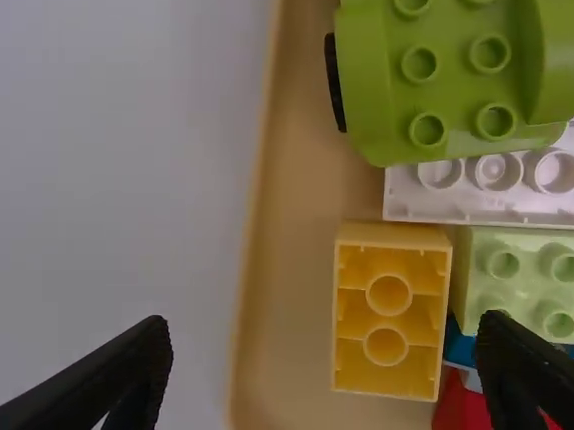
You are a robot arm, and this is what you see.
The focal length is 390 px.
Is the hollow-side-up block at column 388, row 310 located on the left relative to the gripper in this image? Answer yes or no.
No
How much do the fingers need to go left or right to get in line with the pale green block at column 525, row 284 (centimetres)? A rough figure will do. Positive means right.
+6
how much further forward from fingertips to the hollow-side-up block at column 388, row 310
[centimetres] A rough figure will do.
2
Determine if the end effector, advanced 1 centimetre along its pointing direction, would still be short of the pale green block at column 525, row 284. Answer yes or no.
Yes
